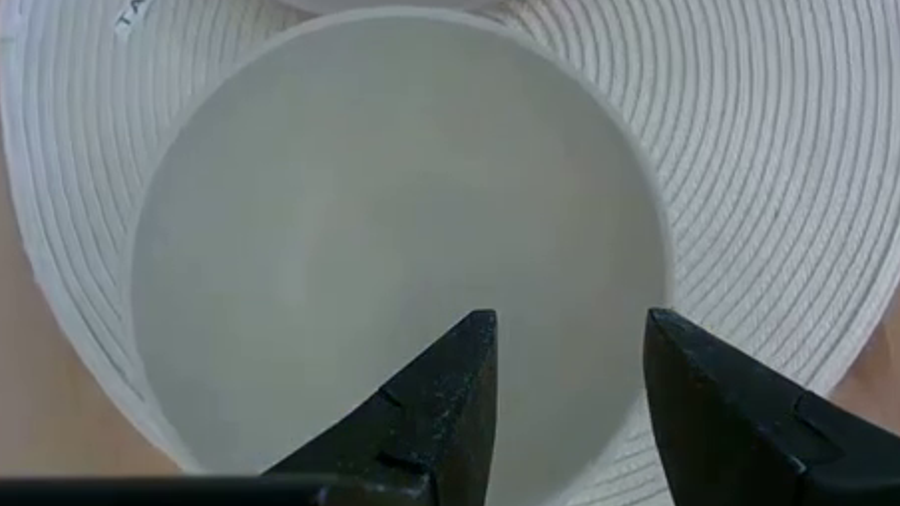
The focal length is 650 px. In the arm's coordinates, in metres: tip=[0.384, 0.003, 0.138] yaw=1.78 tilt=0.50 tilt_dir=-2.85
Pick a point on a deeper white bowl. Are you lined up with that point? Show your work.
Deeper white bowl: pixel (399, 218)
Where the gripper would land: (572, 338)
Offset right in the picture ≈ -0.065 m
Offset up in the picture ≈ 0.045 m
Picture right, in the arm's axes = (cos(yaw), sin(yaw)) = (cos(1.78), sin(1.78)) = (-0.208, 0.978)
Picture up, in the arm's axes = (-sin(yaw), cos(yaw)) = (-0.978, -0.208)
Move = offset right × picture right + offset up × picture up = -0.065 × (-0.208, 0.978) + 0.045 × (-0.978, -0.208) = (-0.030, -0.073) m
Goal = tip + move = (0.384, 0.003) + (-0.030, -0.073) = (0.354, -0.070) m
Length of the move = √((-0.030)² + (-0.073)²) = 0.079 m
Lined up (within 0.02 m)? 0.079 ≥ 0.02, so no
